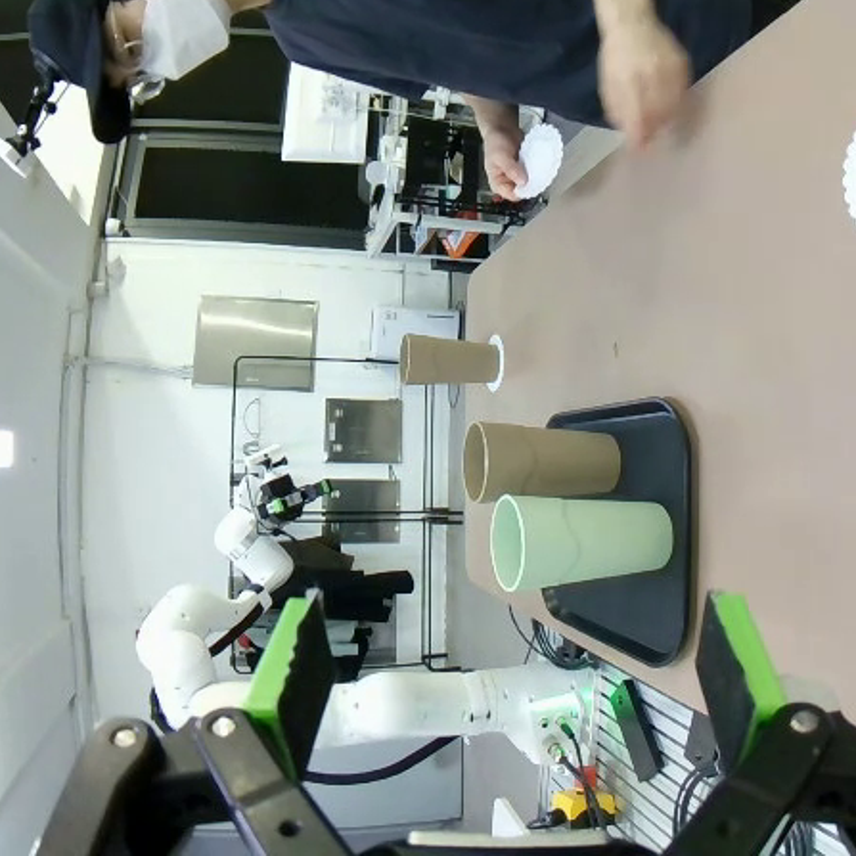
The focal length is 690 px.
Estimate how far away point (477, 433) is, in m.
0.737
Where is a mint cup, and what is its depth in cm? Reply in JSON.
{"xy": [546, 540], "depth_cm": 58.1}
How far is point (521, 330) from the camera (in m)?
1.049
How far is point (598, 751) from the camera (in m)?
1.044
